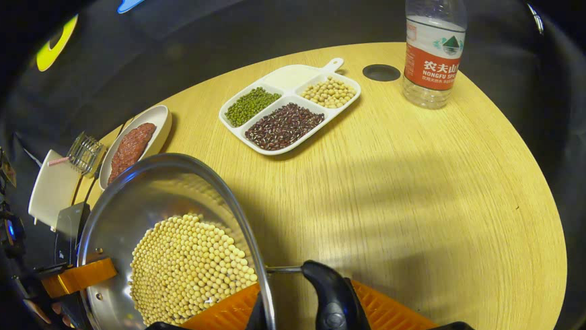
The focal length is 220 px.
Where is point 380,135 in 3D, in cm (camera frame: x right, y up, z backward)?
(9.2, 3.9, -21.7)

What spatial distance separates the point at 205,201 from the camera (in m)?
0.179

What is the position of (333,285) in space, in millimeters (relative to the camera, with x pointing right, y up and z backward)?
(19, -66, -88)

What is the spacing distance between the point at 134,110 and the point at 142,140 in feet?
0.781

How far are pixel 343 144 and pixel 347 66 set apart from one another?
0.203m

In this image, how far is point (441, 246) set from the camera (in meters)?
0.131

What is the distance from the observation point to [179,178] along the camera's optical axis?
173 millimetres

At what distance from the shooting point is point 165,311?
142 millimetres

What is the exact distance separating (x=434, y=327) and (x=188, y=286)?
0.201 m

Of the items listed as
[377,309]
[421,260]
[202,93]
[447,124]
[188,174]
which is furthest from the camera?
[202,93]

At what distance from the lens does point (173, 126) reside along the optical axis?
0.363 meters

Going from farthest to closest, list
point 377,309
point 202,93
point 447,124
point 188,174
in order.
point 202,93
point 447,124
point 188,174
point 377,309

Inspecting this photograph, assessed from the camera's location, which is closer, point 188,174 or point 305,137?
point 188,174

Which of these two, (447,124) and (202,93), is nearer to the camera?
(447,124)

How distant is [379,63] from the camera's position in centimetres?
31.5

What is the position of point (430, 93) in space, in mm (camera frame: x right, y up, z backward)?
(154, 100, -201)

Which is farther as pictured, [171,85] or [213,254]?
[171,85]

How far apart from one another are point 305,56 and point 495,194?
0.411 m

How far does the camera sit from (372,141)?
0.214 metres

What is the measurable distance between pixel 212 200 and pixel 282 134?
0.111 m

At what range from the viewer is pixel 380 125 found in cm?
22.5

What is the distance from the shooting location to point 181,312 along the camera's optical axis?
139mm

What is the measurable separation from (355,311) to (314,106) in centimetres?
23.3
